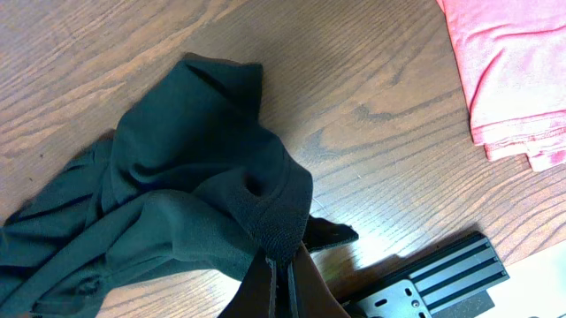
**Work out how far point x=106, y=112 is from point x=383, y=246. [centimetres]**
The distance is about 40.3 cm.

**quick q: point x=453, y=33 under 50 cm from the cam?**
Yes

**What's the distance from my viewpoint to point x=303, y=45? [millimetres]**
I'd say 347 mm.

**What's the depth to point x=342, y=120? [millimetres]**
353 mm, roughly.

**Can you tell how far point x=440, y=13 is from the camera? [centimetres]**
Roughly 32.9 cm.

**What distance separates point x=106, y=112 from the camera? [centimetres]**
The camera is 37.9 cm from point x=106, y=112.

